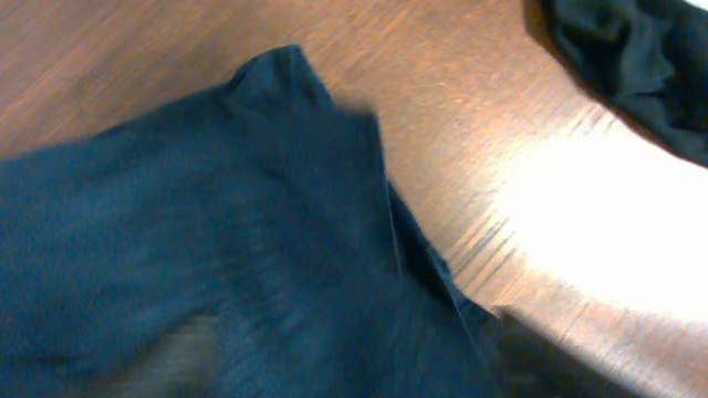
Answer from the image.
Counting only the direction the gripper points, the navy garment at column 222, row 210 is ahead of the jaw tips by 150 mm.
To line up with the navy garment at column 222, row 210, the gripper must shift left.
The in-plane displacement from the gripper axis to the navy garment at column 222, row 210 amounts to 91 mm left and 45 mm down.
